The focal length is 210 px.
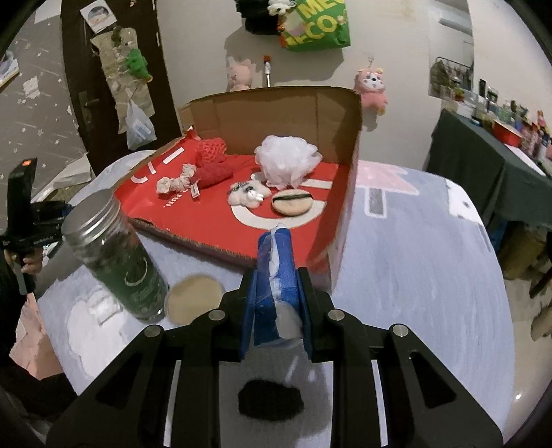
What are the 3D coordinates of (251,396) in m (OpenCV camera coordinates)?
(-0.015, 0.116, 0.104)

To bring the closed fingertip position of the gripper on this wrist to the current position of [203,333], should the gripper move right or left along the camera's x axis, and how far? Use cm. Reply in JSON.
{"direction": "left", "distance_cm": 2.6}

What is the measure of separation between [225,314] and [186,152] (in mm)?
419

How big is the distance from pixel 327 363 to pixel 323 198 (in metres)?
0.212

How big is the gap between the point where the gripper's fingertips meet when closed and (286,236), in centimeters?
2.7

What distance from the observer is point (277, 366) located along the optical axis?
13.8 cm

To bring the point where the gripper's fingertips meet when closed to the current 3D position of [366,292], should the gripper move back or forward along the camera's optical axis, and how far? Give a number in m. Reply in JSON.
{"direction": "forward", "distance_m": 0.049}

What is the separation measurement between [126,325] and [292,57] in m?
1.296

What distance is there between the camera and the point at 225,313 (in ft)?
0.246

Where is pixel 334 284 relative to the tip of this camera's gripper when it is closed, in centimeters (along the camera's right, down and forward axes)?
(5.2, 2.0, 4.7)

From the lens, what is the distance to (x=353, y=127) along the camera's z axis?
0.307m

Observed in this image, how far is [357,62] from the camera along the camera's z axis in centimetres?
82.5

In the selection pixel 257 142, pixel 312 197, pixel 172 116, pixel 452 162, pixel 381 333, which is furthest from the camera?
pixel 172 116

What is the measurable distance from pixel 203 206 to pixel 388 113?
112.5 cm

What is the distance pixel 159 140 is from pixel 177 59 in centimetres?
64.6

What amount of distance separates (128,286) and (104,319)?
96mm

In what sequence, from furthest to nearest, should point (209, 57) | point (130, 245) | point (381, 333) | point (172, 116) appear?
point (172, 116) > point (209, 57) > point (130, 245) > point (381, 333)

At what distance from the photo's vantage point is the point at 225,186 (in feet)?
1.108

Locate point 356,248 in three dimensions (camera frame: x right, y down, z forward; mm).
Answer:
(90, 31, 220)

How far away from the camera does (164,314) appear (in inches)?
7.04

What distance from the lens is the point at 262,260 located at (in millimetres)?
119

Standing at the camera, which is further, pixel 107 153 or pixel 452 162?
pixel 107 153

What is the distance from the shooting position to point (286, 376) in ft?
0.428

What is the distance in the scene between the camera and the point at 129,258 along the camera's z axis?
0.138 meters

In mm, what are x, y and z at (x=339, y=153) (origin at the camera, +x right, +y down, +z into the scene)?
(114, -117, 348)

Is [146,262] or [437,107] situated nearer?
[146,262]

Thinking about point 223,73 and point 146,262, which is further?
point 223,73
